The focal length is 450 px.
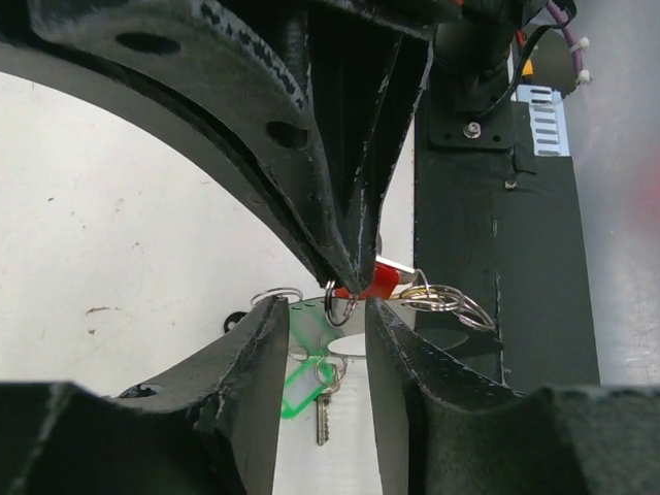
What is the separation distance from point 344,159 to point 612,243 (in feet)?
1.01

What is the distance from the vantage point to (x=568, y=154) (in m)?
0.37

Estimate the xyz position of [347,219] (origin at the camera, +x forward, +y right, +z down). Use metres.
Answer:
(0.125, 0.005, -0.008)

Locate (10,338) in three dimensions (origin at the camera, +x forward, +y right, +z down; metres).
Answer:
(0.322, -0.233, 0.067)

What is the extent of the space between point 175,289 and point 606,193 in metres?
0.34

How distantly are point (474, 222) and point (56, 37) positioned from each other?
0.33 meters

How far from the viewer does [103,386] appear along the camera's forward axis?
31.0cm

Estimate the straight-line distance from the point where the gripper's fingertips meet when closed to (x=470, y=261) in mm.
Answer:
217

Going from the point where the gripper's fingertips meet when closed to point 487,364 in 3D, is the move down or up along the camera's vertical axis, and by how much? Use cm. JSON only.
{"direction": "down", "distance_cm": 6.2}

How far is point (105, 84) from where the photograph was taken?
7.7 cm

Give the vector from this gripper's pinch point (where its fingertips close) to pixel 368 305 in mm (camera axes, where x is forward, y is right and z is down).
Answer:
(-17, 13, -3)

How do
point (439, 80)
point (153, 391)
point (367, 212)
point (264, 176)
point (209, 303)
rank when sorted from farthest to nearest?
point (439, 80)
point (209, 303)
point (367, 212)
point (264, 176)
point (153, 391)

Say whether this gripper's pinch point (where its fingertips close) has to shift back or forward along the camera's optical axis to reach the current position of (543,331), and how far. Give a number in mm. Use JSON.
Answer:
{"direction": "forward", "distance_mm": 169}

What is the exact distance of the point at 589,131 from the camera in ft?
1.23

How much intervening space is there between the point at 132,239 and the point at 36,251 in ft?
0.25

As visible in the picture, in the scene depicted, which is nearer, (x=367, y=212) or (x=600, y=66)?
(x=367, y=212)

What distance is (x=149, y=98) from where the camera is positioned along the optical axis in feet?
0.26

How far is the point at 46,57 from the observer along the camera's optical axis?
67 millimetres

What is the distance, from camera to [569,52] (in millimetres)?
404

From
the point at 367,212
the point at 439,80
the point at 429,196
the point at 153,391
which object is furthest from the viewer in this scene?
the point at 439,80

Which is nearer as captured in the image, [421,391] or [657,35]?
[421,391]

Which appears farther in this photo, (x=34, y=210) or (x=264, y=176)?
(x=34, y=210)

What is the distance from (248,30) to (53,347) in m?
0.34

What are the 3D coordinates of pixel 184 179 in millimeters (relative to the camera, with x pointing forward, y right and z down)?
(365, -119, -55)

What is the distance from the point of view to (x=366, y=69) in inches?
4.30

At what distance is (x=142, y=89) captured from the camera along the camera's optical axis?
7.9 centimetres

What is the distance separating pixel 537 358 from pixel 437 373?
10.50 inches
